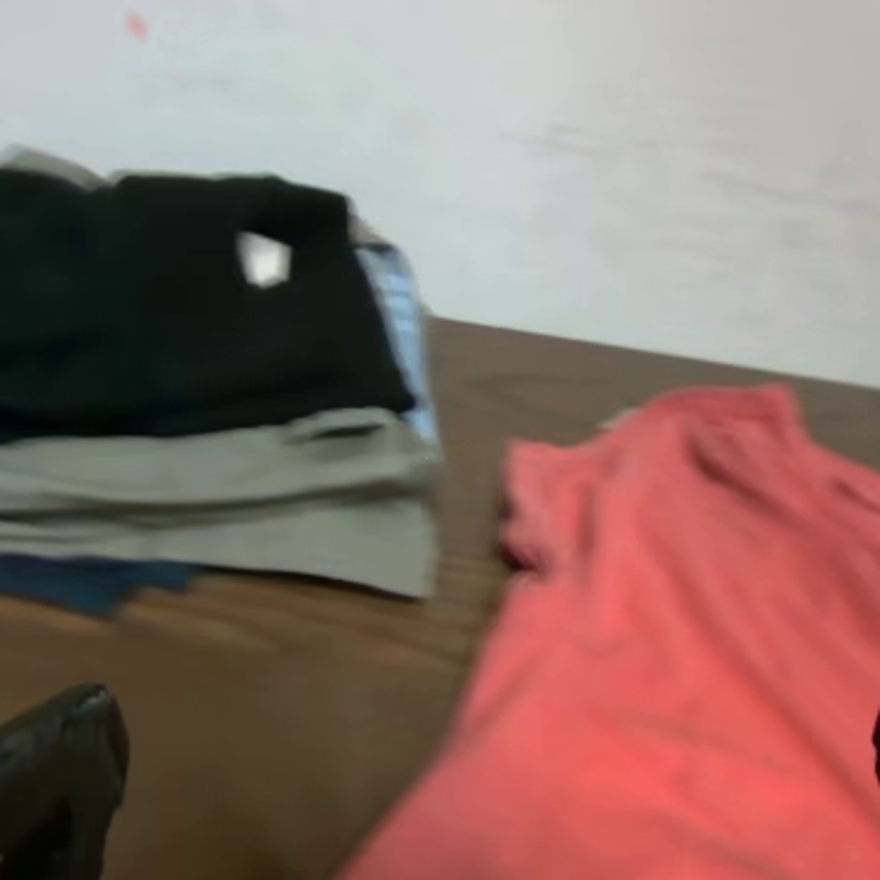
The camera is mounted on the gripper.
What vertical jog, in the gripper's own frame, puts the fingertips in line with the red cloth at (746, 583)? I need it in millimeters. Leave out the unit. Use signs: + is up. -168
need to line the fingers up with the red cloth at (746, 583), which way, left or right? right
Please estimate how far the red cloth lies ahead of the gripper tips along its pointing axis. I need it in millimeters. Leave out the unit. 258
